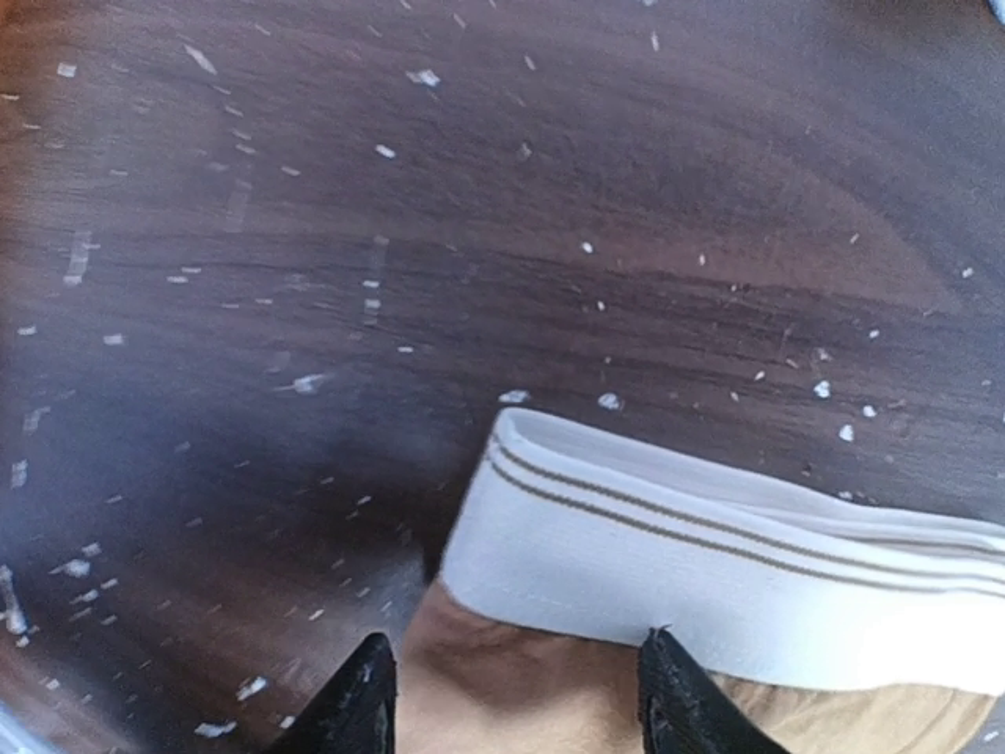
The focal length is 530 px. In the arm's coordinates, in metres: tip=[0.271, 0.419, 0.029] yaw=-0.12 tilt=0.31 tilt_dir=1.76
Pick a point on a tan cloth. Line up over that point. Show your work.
Tan cloth: at (490, 687)
Going straight down, the gripper lands at: (522, 631)
Error right in the image ≈ -0.006 m
Error up in the image ≈ -0.014 m
Image right, in the arm's axes = (cos(yaw), sin(yaw)) = (cos(-0.12), sin(-0.12)) = (0.993, -0.120)
Image up, in the arm's axes = (-sin(yaw), cos(yaw)) = (0.120, 0.993)
Move = error right × image right + error up × image up = -0.006 × (0.993, -0.120) + (-0.014) × (0.120, 0.993) = (-0.008, -0.013) m
Target = tip + move = (0.271, 0.419) + (-0.008, -0.013) = (0.263, 0.406) m
Distance to move = √((-0.008)² + (-0.013)²) = 0.015 m
Lined up already (within 0.02 m)? 0.015 < 0.02, so yes
